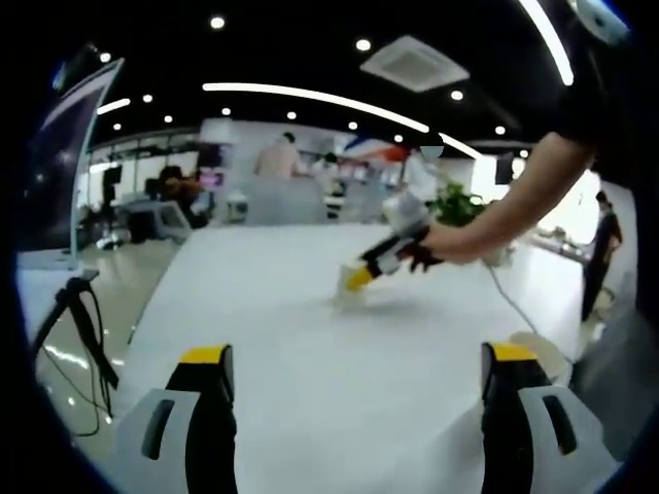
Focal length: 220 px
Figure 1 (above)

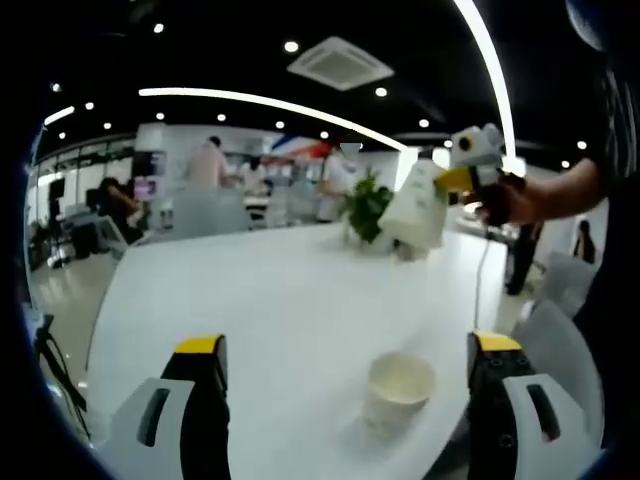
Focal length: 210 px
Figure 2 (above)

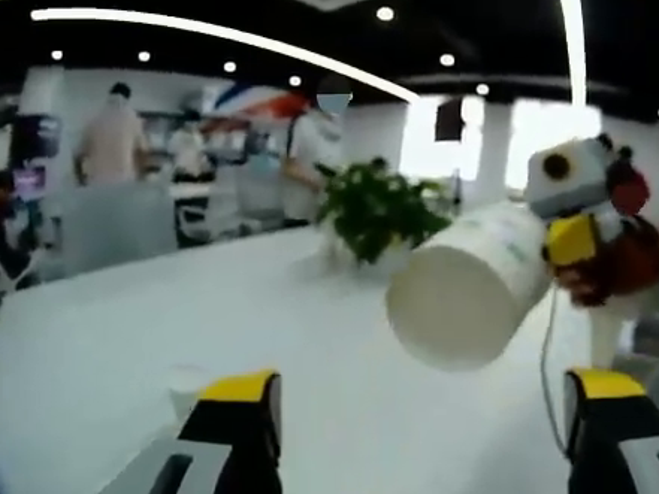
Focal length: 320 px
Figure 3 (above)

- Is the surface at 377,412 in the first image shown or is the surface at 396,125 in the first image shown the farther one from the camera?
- the surface at 396,125 in the first image shown
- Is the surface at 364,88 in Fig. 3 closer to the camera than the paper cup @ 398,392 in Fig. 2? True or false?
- false
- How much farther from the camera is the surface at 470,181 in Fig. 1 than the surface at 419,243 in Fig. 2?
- 4.876 metres
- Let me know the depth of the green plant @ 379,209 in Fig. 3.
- 0.753 metres
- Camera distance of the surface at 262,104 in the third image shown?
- 5.237 metres
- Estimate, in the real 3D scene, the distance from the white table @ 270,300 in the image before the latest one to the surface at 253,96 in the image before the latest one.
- 3.602 metres
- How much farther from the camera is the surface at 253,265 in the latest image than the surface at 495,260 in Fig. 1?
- 0.175 metres
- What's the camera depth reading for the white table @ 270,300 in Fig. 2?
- 0.485 metres
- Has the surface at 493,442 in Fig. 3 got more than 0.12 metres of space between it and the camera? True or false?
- true
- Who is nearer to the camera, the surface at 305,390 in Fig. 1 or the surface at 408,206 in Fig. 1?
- the surface at 305,390 in Fig. 1
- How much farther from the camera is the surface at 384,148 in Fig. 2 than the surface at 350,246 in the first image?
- 4.864 metres
